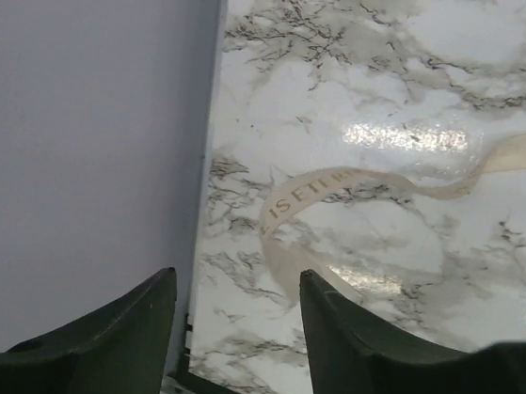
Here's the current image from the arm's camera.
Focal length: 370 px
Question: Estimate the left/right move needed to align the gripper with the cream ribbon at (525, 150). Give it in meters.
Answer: right 0.193m

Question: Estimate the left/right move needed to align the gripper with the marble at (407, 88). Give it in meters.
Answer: right 0.123m

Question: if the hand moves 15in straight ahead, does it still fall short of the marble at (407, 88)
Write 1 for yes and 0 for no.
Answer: 0

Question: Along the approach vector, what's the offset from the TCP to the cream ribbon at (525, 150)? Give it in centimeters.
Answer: 12.0cm

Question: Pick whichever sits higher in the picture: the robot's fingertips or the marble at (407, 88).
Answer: the marble at (407, 88)

